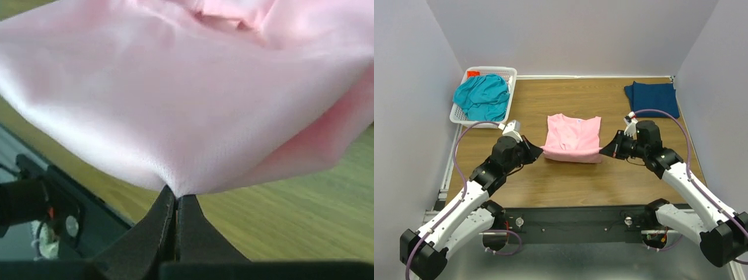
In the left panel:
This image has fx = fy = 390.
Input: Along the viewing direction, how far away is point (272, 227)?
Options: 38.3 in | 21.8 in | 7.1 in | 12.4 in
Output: 12.4 in
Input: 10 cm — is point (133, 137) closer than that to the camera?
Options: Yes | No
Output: No
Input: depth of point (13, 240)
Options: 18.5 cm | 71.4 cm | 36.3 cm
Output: 71.4 cm
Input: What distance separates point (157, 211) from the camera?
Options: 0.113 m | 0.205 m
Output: 0.113 m
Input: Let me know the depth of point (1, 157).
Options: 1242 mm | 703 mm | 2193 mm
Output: 703 mm
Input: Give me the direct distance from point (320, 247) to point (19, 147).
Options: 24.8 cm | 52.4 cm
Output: 52.4 cm
